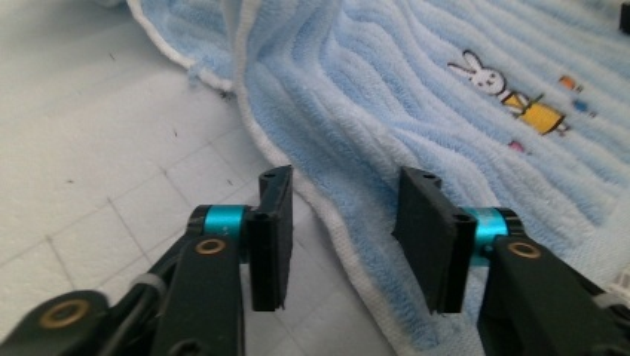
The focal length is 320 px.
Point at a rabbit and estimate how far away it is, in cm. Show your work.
Position in the image: (543, 117)
Endpoints: (467, 62), (565, 132)
Span in pixels = √((565 − 467)² + (132 − 62)²) = 120 px
Physical span ≈ 5.6 cm
Distance = focal length × physical span / span in pixels = 320 × 5.6 / 120 = 14.9 cm
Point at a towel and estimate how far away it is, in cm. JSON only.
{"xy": [471, 91], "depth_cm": 15.0}
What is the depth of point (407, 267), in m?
0.09
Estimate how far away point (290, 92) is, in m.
0.11
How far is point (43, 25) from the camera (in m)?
0.15
